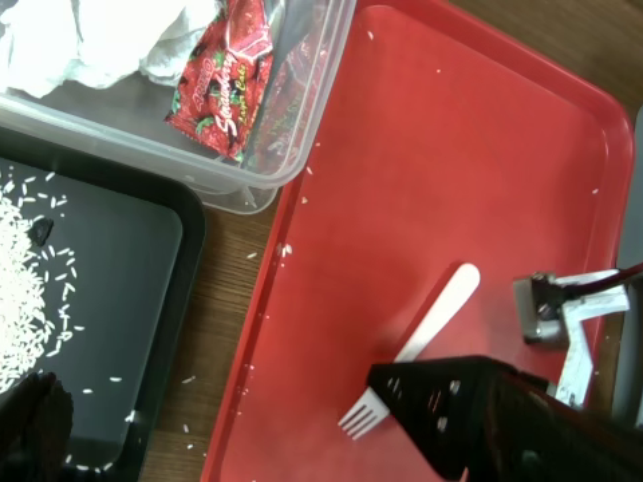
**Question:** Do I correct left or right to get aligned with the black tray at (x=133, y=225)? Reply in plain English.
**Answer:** Horizontally, the black tray at (x=133, y=225) is offset from the gripper to the left.

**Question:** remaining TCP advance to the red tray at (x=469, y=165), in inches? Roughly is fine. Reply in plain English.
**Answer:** In the pointing direction, the distance still to close between the jaws and the red tray at (x=469, y=165) is 10 inches.

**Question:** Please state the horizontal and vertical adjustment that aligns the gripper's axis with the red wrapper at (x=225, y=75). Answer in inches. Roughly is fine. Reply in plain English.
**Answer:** The in-plane displacement from the gripper axis to the red wrapper at (x=225, y=75) amounts to 1 inch left and 2 inches up.

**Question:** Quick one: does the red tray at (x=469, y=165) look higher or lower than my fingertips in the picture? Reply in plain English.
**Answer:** The red tray at (x=469, y=165) is higher in the picture.

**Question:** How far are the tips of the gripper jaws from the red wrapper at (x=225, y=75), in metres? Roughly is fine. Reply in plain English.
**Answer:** The gap between the jaw tips and the red wrapper at (x=225, y=75) is about 0.23 metres.

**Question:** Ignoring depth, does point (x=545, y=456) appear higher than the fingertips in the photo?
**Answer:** No.

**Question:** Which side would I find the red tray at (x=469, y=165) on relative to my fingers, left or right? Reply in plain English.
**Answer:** In the photo, the red tray at (x=469, y=165) is found to the right of the gripper.

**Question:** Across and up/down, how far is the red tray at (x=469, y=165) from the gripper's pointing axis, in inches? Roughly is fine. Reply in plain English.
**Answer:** In the gripper's own frame, pointing the fingers straight at the red tray at (x=469, y=165) calls for a shift of 6 inches right and 1 inch down.

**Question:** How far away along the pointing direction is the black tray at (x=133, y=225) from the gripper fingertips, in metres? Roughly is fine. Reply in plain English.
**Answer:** Projected onto the approach axis, the distance from the fingertips to the black tray at (x=133, y=225) comes to 0.17 metres.

